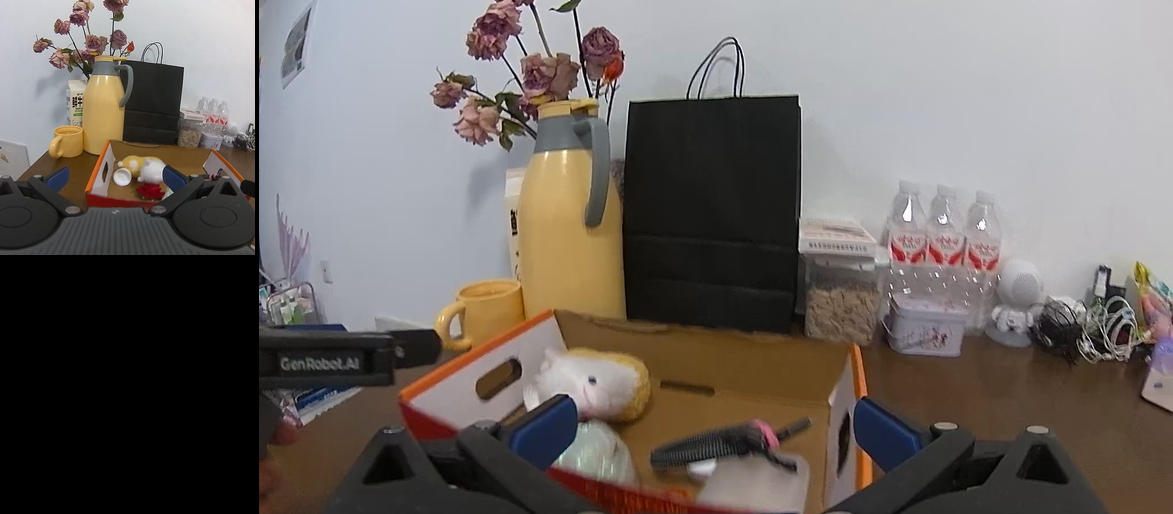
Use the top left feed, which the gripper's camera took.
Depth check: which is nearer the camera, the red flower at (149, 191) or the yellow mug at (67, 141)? red flower
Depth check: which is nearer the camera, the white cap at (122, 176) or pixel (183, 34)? white cap at (122, 176)
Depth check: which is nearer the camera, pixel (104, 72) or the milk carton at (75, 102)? pixel (104, 72)
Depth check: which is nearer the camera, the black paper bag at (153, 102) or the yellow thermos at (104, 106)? yellow thermos
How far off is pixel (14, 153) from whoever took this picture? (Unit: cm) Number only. 75.7
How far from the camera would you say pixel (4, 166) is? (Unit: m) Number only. 0.794
